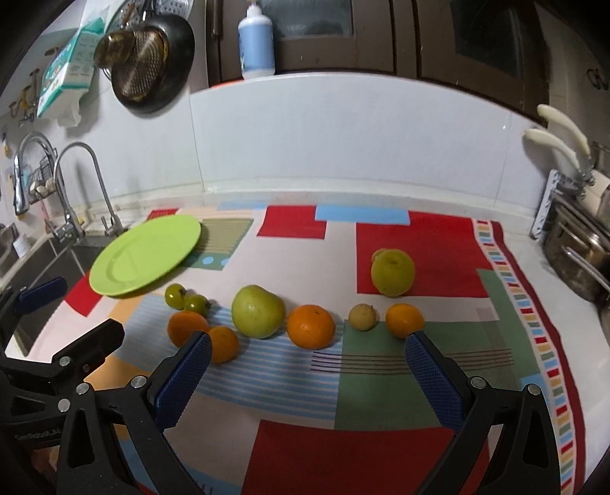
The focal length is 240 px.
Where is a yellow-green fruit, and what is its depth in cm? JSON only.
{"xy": [392, 269], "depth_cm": 22.7}
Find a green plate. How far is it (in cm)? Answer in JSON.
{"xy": [155, 246], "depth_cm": 34.7}
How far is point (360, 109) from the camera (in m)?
0.310
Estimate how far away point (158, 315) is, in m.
0.233
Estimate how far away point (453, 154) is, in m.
0.322
